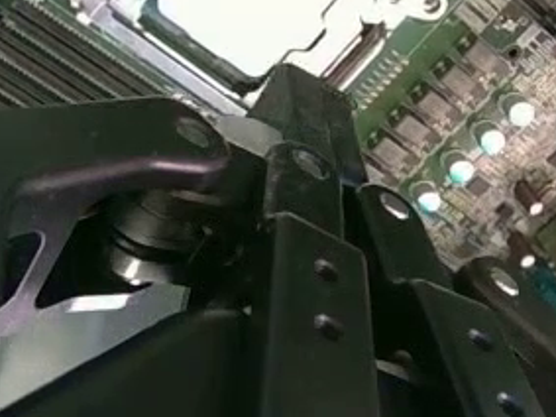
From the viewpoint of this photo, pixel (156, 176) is 10.6 centimetres away.
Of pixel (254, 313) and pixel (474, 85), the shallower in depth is pixel (254, 313).
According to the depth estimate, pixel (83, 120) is 10.3 centimetres from the camera.
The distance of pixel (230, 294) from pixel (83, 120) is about 3.0 centimetres.
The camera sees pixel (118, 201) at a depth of 10.9 centimetres.
